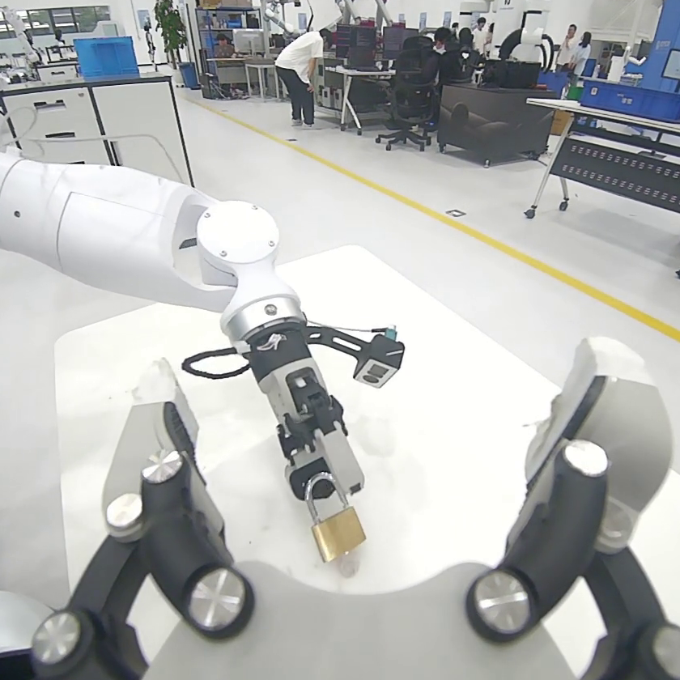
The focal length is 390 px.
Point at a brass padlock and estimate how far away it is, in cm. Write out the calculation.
Pixel: (341, 533)
Edge pixels: (316, 474), (345, 552)
Size in pixels = √((345 − 316)² + (552 − 474)²) = 83 px
Actual size ≈ 7.0 cm
Distance = focal length × actual size / size in pixels = 390 × 7.0 / 83 = 32.9 cm
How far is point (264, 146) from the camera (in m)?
4.616
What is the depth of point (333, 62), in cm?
536.1
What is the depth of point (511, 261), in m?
2.404
